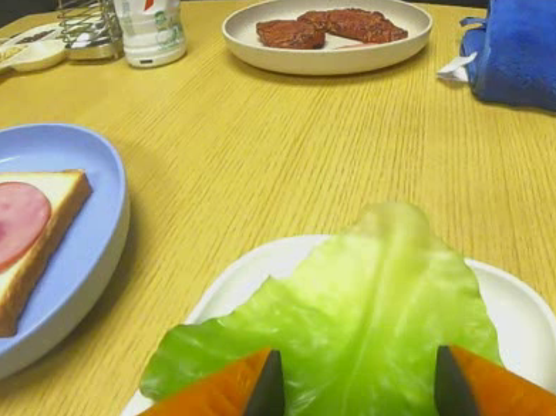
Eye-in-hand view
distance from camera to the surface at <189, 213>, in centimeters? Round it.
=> 26 cm
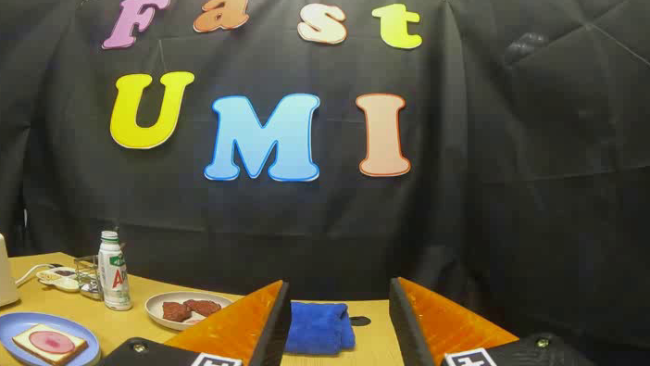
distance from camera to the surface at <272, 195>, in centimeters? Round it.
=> 87 cm
